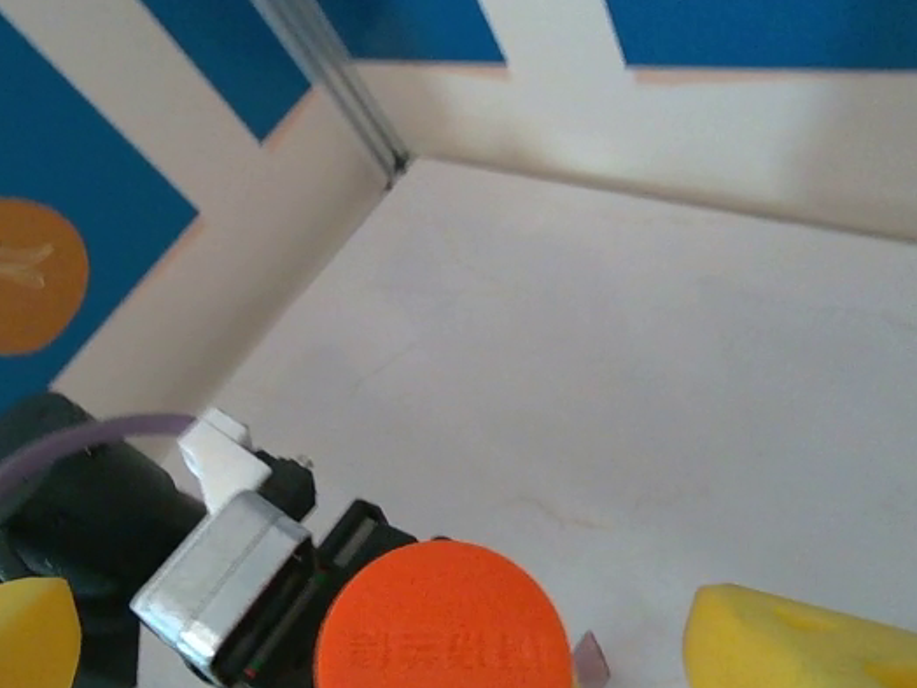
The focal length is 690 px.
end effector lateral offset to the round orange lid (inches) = 0.5 right
